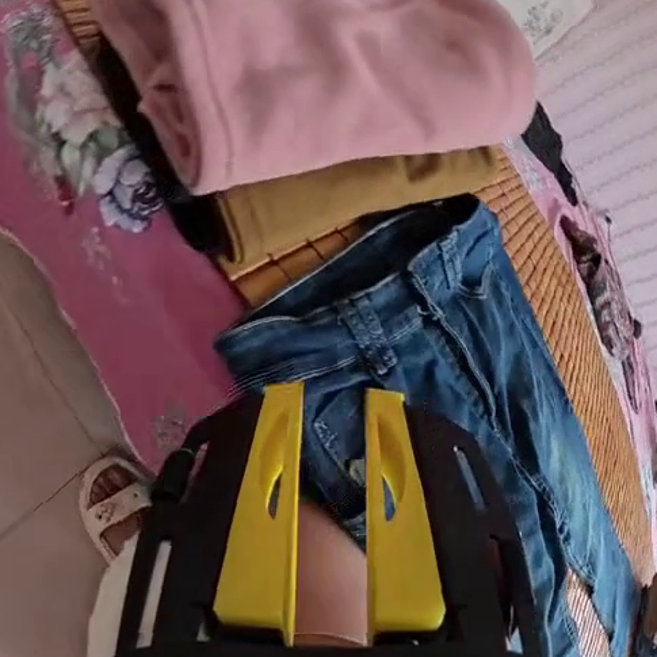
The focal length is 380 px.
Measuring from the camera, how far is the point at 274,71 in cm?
17.5

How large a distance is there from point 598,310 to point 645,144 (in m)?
1.138

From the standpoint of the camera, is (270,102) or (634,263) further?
(634,263)

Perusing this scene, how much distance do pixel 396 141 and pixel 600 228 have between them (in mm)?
1735

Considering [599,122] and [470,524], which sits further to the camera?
[599,122]

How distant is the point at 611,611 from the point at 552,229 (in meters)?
0.845

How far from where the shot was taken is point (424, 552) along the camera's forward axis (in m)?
0.066

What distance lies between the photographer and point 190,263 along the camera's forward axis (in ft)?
0.770

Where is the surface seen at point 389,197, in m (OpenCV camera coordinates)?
(0.043, -0.096, 0.269)

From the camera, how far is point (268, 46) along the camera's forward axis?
0.174 metres

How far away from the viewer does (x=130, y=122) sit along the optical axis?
0.220 meters

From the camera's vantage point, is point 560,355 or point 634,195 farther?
point 634,195

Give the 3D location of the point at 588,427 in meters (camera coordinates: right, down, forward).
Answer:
(0.483, 0.168, 0.591)

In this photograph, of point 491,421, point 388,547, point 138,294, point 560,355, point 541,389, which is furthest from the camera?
point 560,355

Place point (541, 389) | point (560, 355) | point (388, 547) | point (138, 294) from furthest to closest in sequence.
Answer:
point (560, 355), point (541, 389), point (138, 294), point (388, 547)

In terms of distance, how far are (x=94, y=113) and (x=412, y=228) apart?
270 millimetres

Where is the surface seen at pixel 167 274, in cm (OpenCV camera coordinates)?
(-10.4, -3.7, 23.7)

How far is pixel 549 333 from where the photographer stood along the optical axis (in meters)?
0.554

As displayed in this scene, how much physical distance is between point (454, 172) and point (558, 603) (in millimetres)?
476

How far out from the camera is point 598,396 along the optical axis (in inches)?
27.01

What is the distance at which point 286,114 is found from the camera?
179 millimetres

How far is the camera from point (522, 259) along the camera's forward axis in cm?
58.1

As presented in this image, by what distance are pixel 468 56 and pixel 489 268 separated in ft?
0.810
